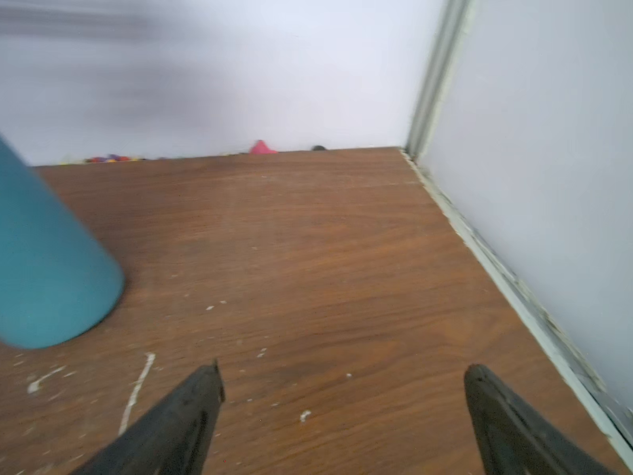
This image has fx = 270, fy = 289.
the surface at (x=335, y=87)/the surface at (x=188, y=444) farther from lens ... surface at (x=335, y=87)
the surface at (x=306, y=101) distance to camera (metres) ... 0.489
estimated 3D distance, the surface at (x=231, y=405) to the surface at (x=335, y=87) (metres) ... 0.476
front-most of the surface at (x=471, y=194), the surface at (x=231, y=405) ... surface at (x=231, y=405)
the surface at (x=208, y=458) depth from viewpoint (metres) ... 0.227
straight-line distance the surface at (x=188, y=444) to the surface at (x=208, y=458) (metres) ... 0.192
camera-to-surface at (x=501, y=443) distance (metres) ... 0.077
the surface at (x=306, y=101) ↔ the surface at (x=471, y=194) distance (metres) ... 0.336
